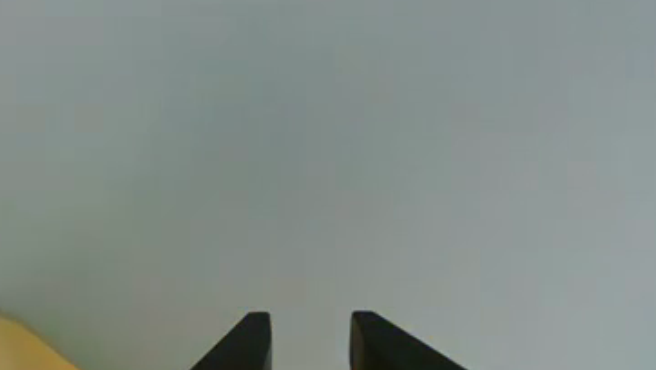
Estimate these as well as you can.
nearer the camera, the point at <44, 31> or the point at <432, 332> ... the point at <44, 31>
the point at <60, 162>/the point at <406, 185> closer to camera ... the point at <60, 162>
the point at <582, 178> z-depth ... 223 millimetres
